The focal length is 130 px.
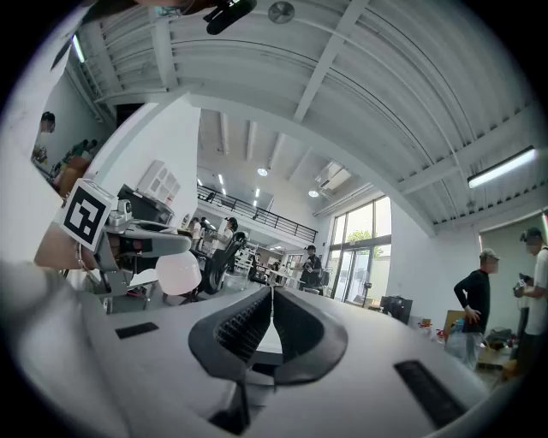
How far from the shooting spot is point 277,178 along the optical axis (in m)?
7.831

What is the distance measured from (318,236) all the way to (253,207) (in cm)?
434.0

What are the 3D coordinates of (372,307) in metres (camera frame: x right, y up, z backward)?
(2.650, -2.358, -2.612)

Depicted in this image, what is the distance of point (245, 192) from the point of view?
322.49 inches

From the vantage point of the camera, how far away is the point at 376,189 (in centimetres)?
427.8

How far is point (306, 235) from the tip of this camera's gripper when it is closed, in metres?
7.803

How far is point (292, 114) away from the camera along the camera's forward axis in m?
1.279

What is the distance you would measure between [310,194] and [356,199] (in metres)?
2.339

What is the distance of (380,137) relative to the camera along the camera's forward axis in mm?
1177

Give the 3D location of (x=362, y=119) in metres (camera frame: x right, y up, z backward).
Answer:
(1.027, 1.188, -1.095)

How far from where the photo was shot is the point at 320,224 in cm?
786.1

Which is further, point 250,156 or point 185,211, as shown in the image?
point 250,156

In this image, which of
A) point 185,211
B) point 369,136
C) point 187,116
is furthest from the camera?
point 185,211

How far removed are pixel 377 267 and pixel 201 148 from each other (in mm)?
10882

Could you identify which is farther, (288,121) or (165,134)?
(165,134)

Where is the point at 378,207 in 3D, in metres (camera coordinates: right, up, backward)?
(4.261, 0.556, -4.419)

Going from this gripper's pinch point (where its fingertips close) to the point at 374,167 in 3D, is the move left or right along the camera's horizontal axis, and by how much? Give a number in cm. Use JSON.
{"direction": "right", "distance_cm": 139.9}

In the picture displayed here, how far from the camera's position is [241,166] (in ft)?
24.434

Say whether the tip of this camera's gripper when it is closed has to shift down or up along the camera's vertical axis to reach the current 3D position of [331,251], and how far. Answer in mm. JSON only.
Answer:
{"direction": "down", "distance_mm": 1540}

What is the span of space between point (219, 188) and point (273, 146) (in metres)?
4.495

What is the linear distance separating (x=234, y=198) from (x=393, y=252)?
7549 mm

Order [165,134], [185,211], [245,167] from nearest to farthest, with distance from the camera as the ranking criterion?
[165,134] → [185,211] → [245,167]

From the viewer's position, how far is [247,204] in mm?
7713

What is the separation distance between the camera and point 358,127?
1.215 meters

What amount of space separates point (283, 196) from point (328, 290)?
5718 millimetres

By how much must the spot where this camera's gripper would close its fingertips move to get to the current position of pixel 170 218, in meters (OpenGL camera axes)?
(-1.299, 0.084, -1.263)
